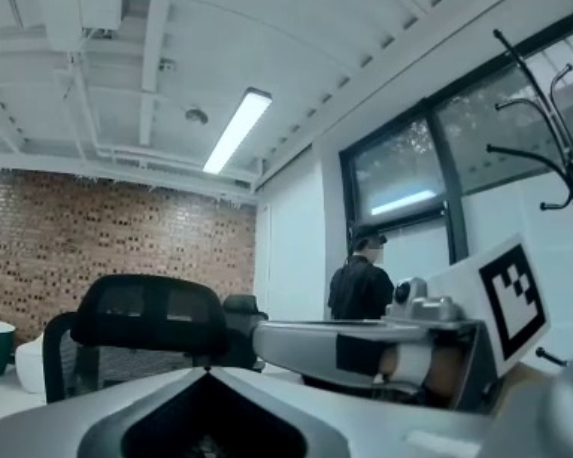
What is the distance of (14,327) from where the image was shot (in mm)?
1045

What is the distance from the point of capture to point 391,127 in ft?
6.589

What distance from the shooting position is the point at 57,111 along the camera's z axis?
1488 millimetres

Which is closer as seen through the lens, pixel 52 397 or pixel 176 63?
pixel 52 397

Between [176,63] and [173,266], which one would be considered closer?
[176,63]

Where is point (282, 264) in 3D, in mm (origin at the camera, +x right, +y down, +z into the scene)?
(-34, 400, 2564)

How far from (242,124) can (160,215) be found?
157.1cm

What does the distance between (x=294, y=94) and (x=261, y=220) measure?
162.8 centimetres

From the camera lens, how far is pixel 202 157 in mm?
2777

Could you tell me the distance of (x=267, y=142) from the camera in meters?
2.675

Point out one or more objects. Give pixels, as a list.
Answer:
- coat rack (551, 120)

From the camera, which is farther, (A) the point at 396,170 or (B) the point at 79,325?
(A) the point at 396,170

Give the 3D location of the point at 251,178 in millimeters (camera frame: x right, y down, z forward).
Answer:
(-428, -657, 2894)

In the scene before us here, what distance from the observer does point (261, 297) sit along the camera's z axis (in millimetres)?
2763

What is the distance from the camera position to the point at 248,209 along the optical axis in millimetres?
3264

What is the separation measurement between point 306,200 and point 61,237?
2.783m

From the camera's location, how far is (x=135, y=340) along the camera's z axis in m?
0.364

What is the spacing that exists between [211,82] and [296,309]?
224.9 centimetres
